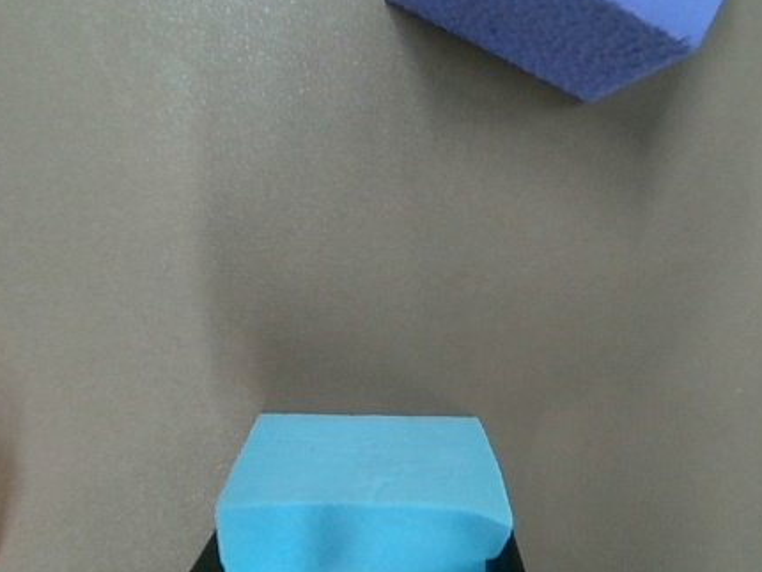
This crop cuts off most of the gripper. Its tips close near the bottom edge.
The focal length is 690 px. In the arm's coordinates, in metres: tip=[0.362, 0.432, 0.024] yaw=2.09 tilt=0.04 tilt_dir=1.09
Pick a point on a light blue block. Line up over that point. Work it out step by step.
Light blue block: at (357, 562)
Going straight down, the gripper lands at: (363, 554)
Gap right in the image ≈ 0.000 m
Gap up in the image ≈ 0.017 m
Image right, in the arm's axes = (cos(yaw), sin(yaw)) = (cos(2.09), sin(2.09)) = (-0.496, 0.868)
Image up, in the arm's axes = (-sin(yaw), cos(yaw)) = (-0.868, -0.496)
Move = gap right * image right + gap up * image up = 0.000 * (-0.496, 0.868) + 0.017 * (-0.868, -0.496) = (-0.015, -0.008) m
New position = tip + move = (0.362, 0.432) + (-0.015, -0.008) = (0.347, 0.424) m
Distance to move = sqrt((-0.015)^2 + (-0.008)^2) = 0.017 m
Lined up to begin with (within 0.02 m)? 0.017 < 0.02, so yes
